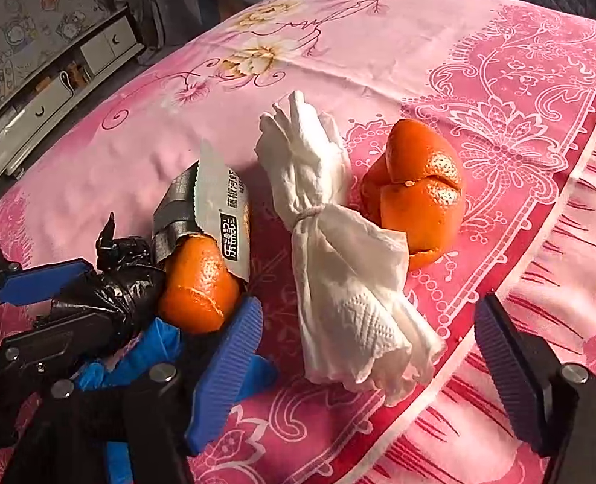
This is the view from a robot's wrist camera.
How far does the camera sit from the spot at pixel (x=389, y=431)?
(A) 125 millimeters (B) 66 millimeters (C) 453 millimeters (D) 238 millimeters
A
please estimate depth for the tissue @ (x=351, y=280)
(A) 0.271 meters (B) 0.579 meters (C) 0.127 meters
C
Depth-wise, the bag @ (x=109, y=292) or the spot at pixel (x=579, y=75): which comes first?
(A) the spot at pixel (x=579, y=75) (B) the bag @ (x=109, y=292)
B
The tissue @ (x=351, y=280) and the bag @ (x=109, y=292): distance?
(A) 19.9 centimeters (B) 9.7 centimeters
B
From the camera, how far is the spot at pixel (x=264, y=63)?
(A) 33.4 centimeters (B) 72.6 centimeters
A
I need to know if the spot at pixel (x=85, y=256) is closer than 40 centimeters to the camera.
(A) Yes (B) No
A
